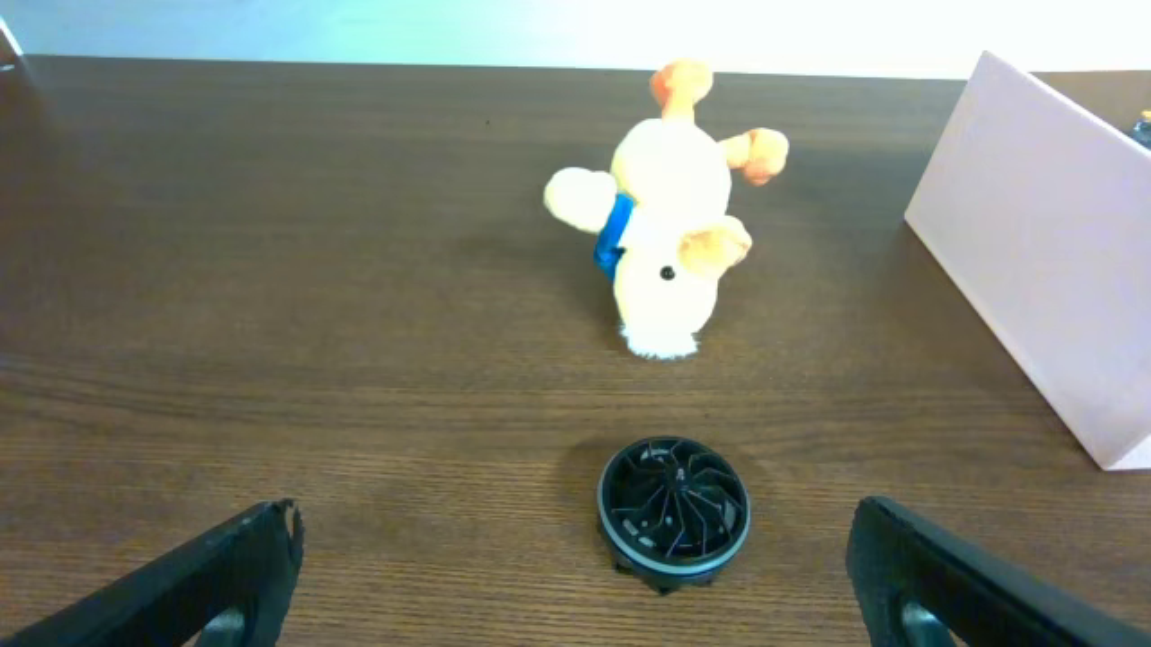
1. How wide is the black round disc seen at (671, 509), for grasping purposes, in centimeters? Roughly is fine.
The black round disc seen at (671, 509): about 5 centimeters.
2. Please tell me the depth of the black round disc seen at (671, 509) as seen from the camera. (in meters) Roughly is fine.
Approximately 0.20 meters.
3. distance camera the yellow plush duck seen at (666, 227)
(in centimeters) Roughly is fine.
About 27 centimeters.
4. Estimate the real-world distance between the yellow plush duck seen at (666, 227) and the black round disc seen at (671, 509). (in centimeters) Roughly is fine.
Just about 13 centimeters.
